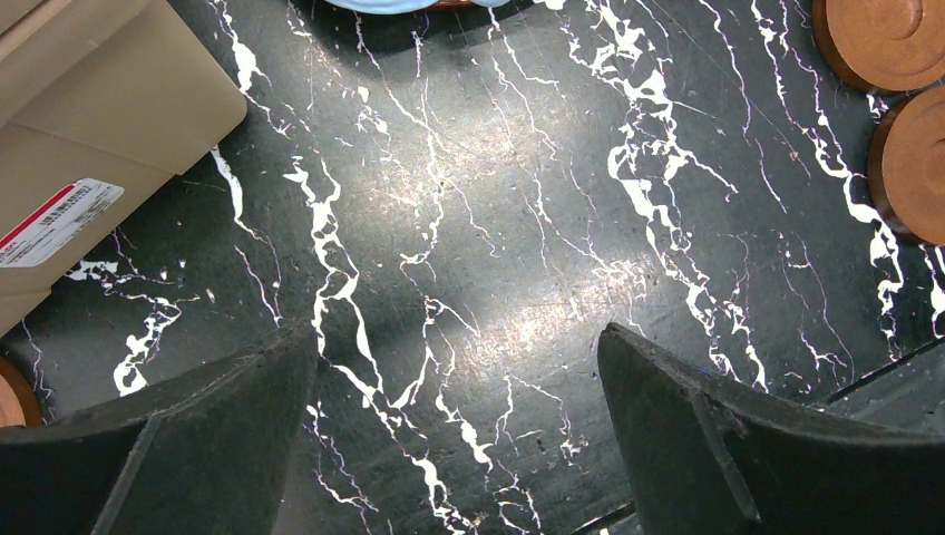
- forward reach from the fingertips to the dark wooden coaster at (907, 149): 0.187 m
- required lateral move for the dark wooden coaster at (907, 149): Right
